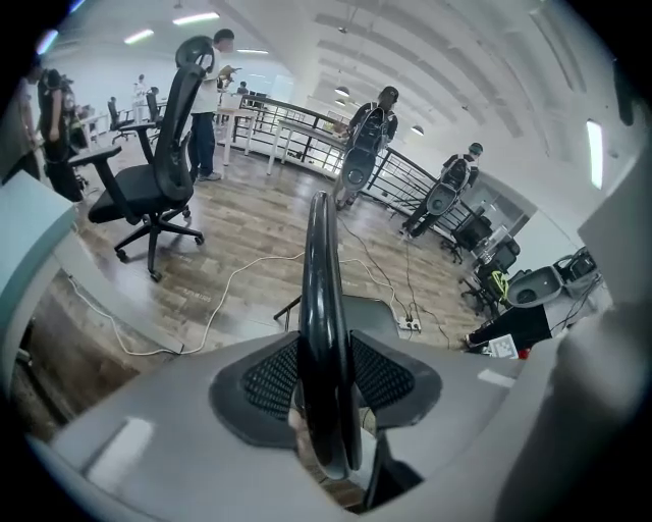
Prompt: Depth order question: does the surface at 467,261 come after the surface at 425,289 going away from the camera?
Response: Yes.

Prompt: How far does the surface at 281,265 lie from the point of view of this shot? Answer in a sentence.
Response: The surface at 281,265 lies at roughly 1.05 m from the camera.

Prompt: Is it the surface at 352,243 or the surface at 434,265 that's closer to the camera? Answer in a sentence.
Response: Of the surface at 434,265 and the surface at 352,243, the one nearer the lens is the surface at 352,243.

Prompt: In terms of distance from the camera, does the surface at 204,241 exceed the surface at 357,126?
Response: No.

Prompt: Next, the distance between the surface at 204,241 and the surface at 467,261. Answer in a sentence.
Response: The surface at 467,261 lies at a distance from the surface at 204,241 of about 5.16 m.

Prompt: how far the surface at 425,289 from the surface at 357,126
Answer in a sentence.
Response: The direct distance between the surface at 425,289 and the surface at 357,126 works out to 1.90 m.

